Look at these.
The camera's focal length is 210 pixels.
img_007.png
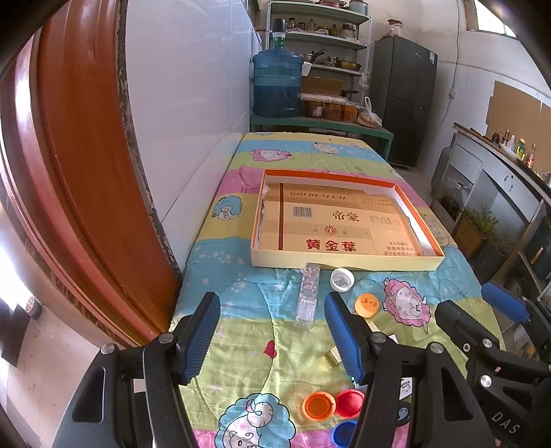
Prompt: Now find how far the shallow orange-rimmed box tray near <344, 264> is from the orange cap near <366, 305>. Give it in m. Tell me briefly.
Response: roughly 0.063 m

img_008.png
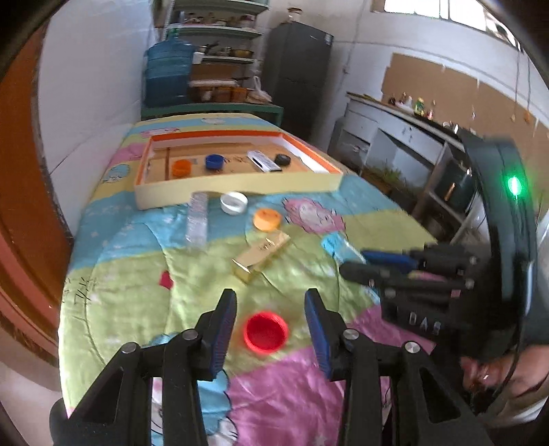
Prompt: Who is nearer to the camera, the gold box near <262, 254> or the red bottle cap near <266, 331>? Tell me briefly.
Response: The red bottle cap is closest.

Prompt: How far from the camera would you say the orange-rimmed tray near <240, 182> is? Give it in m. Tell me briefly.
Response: 0.249 m.

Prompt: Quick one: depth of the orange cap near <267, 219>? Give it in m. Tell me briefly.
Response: Approximately 0.222 m.

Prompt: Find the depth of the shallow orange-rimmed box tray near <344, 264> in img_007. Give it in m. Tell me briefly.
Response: Depth: 0.264 m.

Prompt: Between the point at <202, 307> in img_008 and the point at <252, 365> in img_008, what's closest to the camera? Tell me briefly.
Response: The nearer one is the point at <252, 365> in img_008.

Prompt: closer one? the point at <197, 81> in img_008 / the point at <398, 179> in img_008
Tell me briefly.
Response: The point at <197, 81> in img_008 is in front.

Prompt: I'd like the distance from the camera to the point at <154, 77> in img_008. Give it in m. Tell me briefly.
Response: The depth is 0.705 m.

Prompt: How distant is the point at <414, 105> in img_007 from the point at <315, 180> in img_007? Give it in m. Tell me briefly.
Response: 2.092 m or so.

